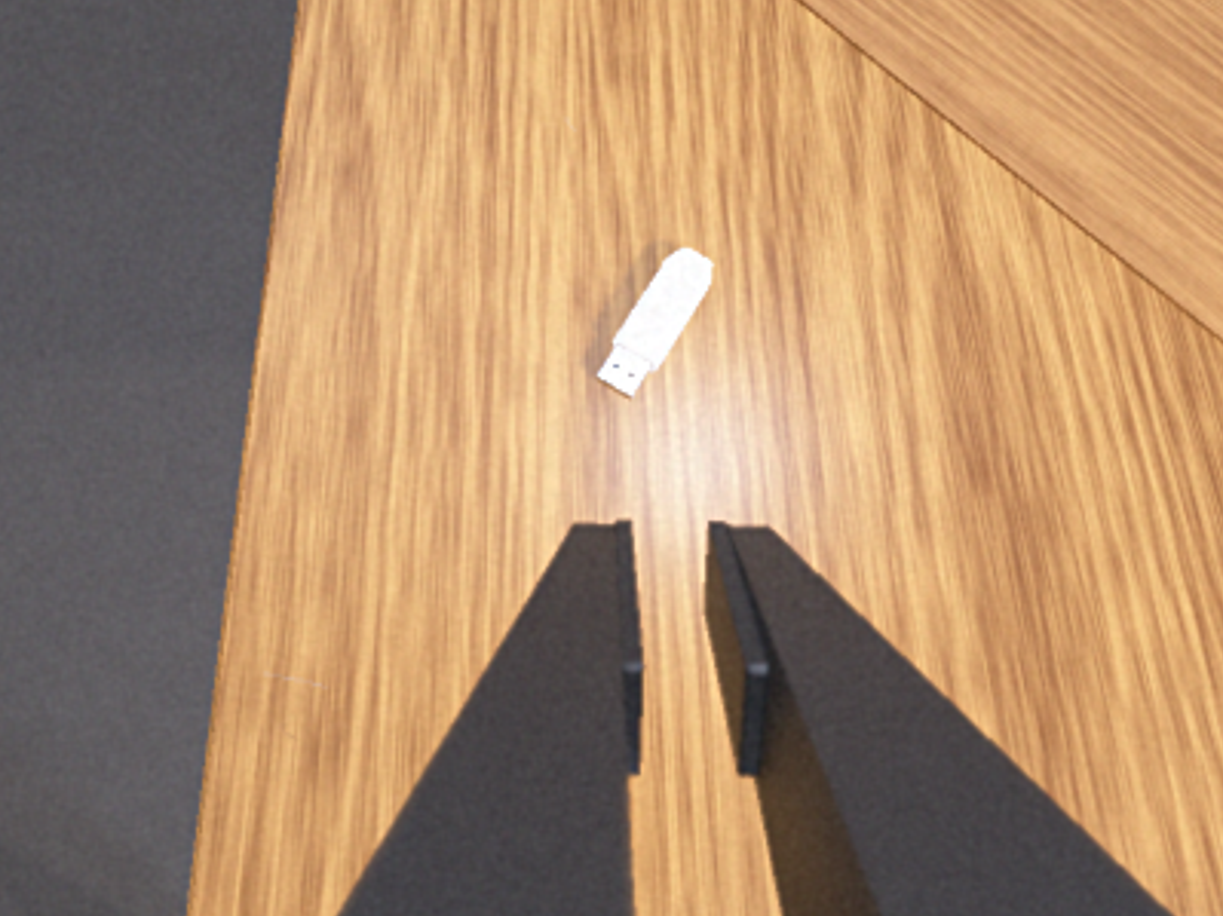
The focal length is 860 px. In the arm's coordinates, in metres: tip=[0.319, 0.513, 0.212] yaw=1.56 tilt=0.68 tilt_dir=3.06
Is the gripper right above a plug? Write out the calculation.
Plug: at (657, 320)
Where the gripper would land if it went straight down: (598, 636)
Offset right in the picture ≈ 0.016 m
Offset up in the picture ≈ 0.093 m
Picture right, in the arm's axes = (cos(yaw), sin(yaw)) = (cos(1.56), sin(1.56)) = (0.011, 1.000)
Picture up, in the arm's axes = (-sin(yaw), cos(yaw)) = (-1.000, 0.011)
Move = offset right × picture right + offset up × picture up = 0.016 × (0.011, 1.000) + 0.093 × (-1.000, 0.011) = (-0.093, 0.017) m
Target = tip + move = (0.319, 0.513) + (-0.093, 0.017) = (0.226, 0.530) m
Distance to move = √((-0.093)² + 0.017²) = 0.095 m
Lined up (within 0.02 m)? 0.095 ≥ 0.02, so no
